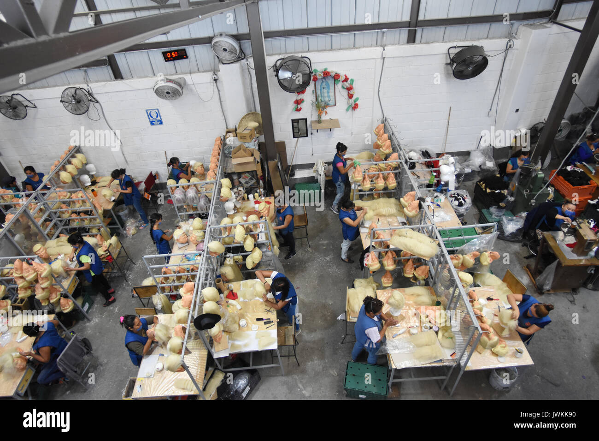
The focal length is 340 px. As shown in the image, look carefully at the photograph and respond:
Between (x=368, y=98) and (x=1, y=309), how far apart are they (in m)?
8.78

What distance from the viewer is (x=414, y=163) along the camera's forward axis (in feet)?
28.9

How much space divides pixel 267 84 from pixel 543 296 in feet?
23.8

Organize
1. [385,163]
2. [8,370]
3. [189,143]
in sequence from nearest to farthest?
[8,370] → [385,163] → [189,143]

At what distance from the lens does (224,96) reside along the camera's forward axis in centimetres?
845

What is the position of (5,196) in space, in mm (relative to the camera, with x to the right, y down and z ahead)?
(-6870, -566, 7988)

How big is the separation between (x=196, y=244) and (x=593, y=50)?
10.6 meters

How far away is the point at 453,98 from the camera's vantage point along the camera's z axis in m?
8.85

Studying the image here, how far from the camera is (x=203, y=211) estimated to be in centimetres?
737

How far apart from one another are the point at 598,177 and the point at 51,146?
13506mm

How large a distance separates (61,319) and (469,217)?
9.26 m

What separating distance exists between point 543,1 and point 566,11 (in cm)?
65

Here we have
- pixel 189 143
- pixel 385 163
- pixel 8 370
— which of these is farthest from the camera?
pixel 189 143

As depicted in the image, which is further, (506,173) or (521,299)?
(506,173)

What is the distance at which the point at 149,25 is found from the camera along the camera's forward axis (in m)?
2.54

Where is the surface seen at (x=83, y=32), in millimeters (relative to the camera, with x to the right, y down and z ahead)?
(-1129, -985, 1787)

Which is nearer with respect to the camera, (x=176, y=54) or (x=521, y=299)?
(x=521, y=299)

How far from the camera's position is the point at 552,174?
27.3ft

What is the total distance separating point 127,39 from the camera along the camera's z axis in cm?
221

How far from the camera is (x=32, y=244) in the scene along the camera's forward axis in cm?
729

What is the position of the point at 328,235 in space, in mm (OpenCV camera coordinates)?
(719, 379, 8391)

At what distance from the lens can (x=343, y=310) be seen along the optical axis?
677cm

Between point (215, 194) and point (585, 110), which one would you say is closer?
point (215, 194)
